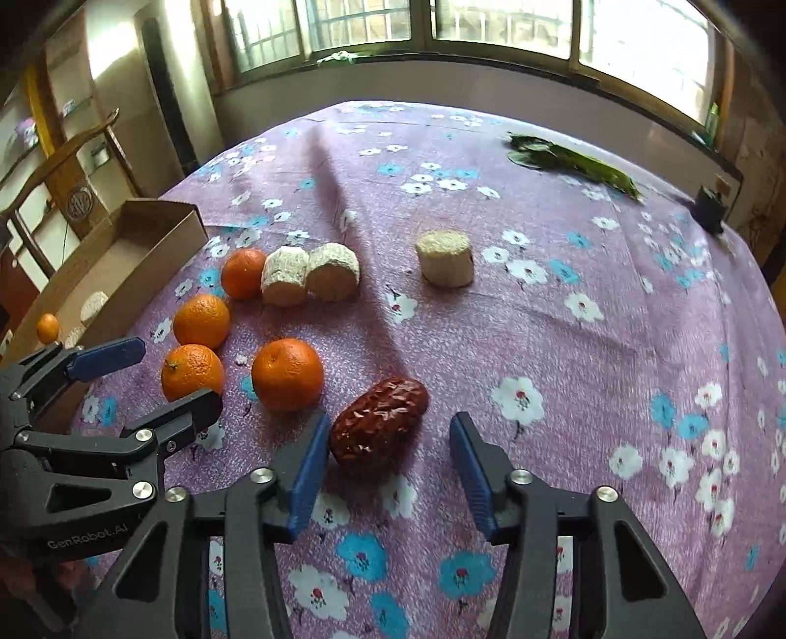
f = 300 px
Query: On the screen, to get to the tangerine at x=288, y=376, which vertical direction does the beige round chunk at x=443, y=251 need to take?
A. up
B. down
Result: B. down
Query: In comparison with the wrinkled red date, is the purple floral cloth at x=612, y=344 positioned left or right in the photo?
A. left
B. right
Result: B. right
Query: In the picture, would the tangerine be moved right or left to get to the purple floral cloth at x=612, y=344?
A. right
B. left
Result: A. right
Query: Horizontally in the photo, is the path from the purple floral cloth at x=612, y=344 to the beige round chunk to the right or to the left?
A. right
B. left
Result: B. left
